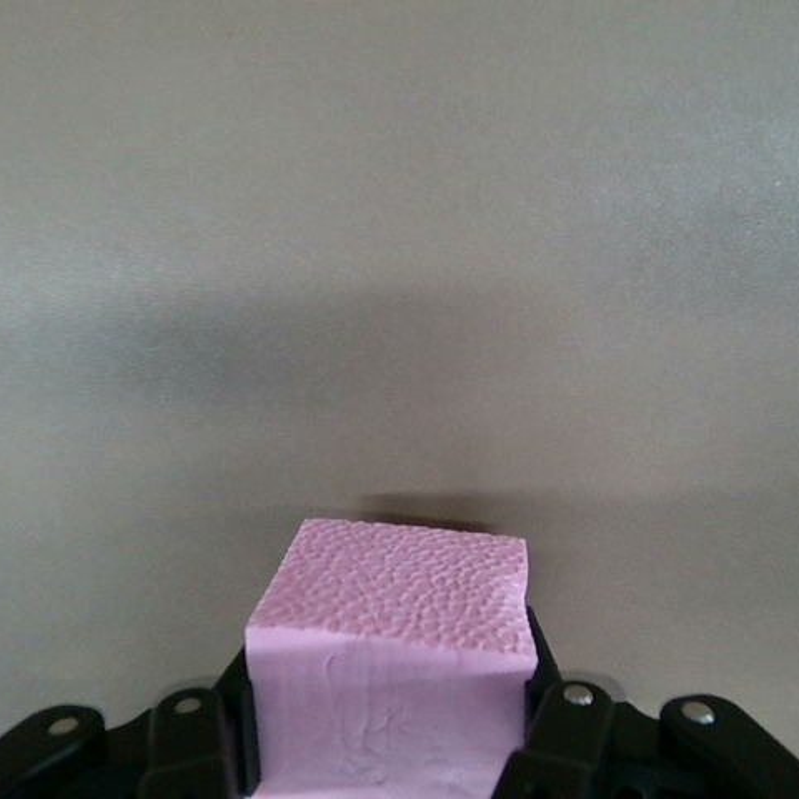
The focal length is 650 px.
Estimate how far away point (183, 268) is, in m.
0.186
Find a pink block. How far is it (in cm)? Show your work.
Location: (392, 656)
Edge pixels: (248, 659), (535, 659)
Span in the image = 535 - 248 = 287 px
True span: about 5.7 cm
Distance = focal length * true span / span in the image = 650 * 5.7 / 287 = 12.9 cm
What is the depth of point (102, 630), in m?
0.211
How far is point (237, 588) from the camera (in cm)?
20.4
